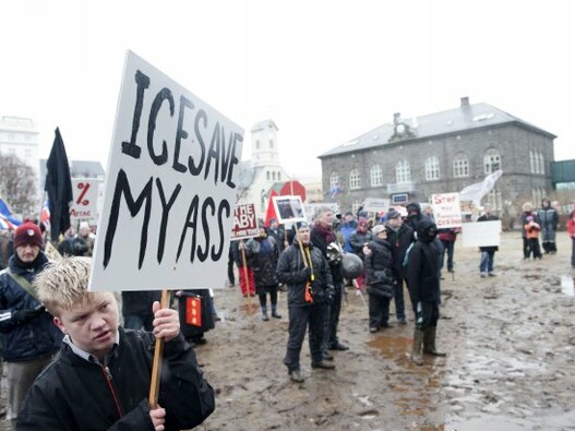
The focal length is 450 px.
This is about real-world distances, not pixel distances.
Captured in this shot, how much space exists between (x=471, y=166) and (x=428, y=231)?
1827 inches

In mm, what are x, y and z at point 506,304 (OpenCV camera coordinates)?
(4525, 1847, 9200)

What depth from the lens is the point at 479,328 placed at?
764 cm

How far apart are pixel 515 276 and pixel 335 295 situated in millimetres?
7741

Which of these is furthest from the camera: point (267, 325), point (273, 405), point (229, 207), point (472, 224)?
point (472, 224)

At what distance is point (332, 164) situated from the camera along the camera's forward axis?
60.3 metres

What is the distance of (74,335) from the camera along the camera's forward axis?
194cm

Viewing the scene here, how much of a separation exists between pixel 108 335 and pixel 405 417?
3.54m

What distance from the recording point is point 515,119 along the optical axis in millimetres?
45868

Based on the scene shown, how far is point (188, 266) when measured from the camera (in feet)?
7.39

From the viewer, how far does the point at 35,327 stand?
3.96 meters

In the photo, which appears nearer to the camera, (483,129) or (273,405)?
(273,405)

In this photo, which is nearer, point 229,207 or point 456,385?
point 229,207

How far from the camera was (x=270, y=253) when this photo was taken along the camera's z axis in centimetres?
968

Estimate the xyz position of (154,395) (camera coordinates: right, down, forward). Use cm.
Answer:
(-56, 75, 189)

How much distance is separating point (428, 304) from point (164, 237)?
4.88 meters

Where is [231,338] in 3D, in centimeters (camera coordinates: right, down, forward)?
(-100, 222, 807)

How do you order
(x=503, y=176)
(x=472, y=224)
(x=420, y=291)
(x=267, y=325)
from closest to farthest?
(x=420, y=291)
(x=267, y=325)
(x=472, y=224)
(x=503, y=176)

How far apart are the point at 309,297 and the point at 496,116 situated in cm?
4868

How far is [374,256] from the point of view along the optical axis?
8.22m

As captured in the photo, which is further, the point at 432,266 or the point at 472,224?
the point at 472,224

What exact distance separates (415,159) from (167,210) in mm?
53150

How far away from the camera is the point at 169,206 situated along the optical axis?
84.3 inches
